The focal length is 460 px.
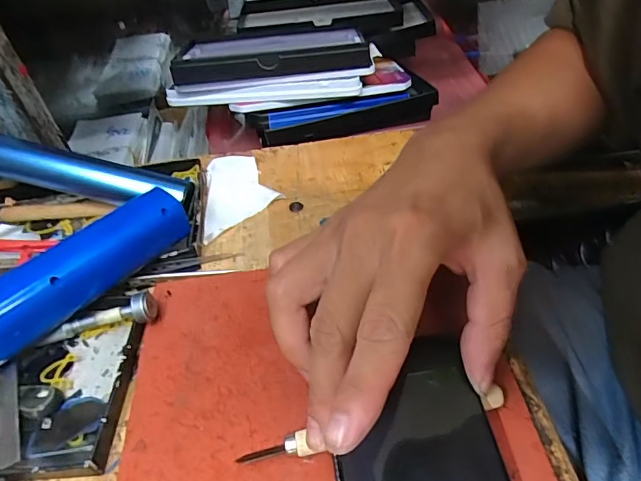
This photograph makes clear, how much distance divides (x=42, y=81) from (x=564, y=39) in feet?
2.509

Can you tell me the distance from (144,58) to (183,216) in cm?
47.4

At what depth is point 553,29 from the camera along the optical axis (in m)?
0.348

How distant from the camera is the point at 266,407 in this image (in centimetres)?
24.8

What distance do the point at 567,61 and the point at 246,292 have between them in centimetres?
28.3

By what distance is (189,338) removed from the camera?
28.1cm

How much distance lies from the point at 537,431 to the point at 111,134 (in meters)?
0.524

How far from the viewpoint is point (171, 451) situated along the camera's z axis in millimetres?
238

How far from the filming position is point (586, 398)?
38.4 cm

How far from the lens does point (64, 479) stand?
0.238 meters

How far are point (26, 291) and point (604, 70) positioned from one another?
388mm

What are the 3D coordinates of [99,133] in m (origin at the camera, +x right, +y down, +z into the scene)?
(-0.260, -0.127, 0.548)

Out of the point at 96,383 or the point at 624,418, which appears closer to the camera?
the point at 96,383

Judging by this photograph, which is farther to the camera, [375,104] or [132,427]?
[375,104]

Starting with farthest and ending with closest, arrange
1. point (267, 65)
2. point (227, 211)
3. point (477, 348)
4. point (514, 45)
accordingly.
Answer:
point (514, 45) > point (267, 65) > point (227, 211) > point (477, 348)

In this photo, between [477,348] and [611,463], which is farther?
[611,463]

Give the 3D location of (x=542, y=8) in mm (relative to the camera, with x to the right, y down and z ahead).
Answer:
(302, -315, 594)

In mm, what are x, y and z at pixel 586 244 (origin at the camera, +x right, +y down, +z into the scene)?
(437, 7, 734)

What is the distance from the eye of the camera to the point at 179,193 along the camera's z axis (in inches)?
13.26

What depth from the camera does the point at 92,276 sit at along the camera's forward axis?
0.275 m

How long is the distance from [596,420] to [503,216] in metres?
0.264

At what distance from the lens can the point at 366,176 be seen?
371 mm

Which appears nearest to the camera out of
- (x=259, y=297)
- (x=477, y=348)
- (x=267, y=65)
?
(x=477, y=348)
